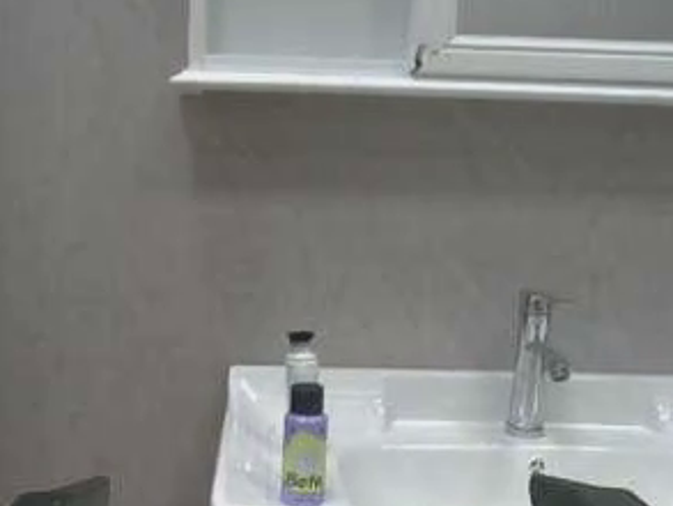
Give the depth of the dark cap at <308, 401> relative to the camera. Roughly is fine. 89 cm
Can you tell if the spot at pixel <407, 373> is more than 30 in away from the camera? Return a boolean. true
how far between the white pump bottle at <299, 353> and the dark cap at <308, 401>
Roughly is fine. 17 cm
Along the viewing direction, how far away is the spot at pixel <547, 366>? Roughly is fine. 109 cm
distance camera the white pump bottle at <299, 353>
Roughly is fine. 105 cm
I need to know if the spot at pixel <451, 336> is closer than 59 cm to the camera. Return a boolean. false
